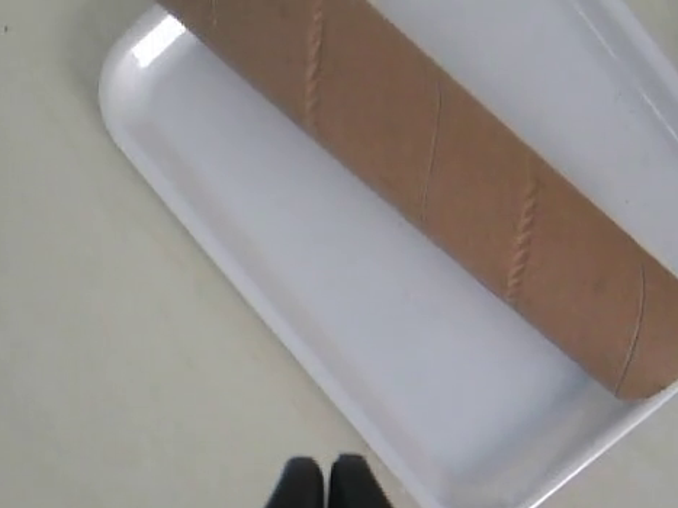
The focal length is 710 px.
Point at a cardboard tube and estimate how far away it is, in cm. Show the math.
Pixel: (330, 61)
Edges: (402, 214), (489, 114)
Span in pixels = √((489 − 402)² + (214 − 114)²) = 133 px
True span ≈ 4.8 cm
Distance = focal length × true span ÷ span in pixels = 710 × 4.8 ÷ 133 = 25.6 cm
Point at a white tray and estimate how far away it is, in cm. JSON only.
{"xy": [472, 407], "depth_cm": 31.7}
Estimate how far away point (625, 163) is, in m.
0.310
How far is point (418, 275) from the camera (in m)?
0.312
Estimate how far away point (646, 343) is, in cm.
26.6
